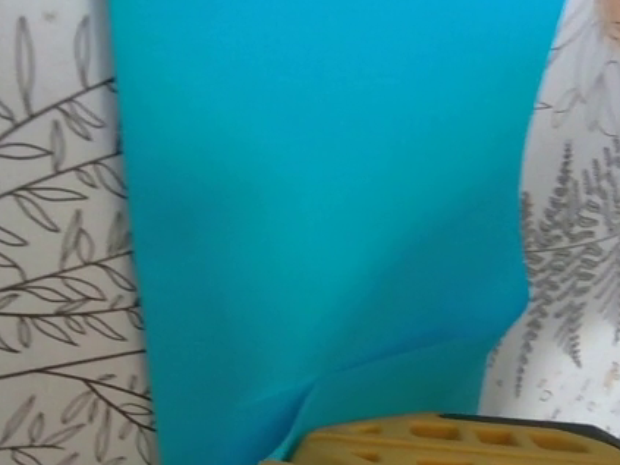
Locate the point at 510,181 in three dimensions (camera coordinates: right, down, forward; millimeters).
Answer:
(45, -11, 136)

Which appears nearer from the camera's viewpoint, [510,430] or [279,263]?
[279,263]

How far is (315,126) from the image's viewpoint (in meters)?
0.091

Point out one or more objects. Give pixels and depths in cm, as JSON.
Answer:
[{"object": "sheet", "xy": [326, 178], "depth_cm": 9.6}]

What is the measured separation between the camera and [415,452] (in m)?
0.107

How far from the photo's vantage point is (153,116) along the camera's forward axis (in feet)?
0.236

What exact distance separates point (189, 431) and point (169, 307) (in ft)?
0.077

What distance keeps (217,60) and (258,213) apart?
2.3 cm

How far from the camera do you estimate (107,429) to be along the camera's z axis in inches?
3.17

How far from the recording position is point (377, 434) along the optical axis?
115 millimetres

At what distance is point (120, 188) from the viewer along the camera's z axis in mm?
72

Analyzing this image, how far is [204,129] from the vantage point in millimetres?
77

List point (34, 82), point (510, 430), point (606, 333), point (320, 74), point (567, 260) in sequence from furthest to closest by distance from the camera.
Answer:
1. point (606, 333)
2. point (567, 260)
3. point (510, 430)
4. point (320, 74)
5. point (34, 82)

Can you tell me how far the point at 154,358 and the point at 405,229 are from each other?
0.056m

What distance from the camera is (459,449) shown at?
11.0cm

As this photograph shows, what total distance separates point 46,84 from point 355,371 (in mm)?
81

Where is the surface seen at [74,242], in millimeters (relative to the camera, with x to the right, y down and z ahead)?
(-29, 1, 69)

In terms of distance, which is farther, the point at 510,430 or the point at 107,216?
the point at 510,430
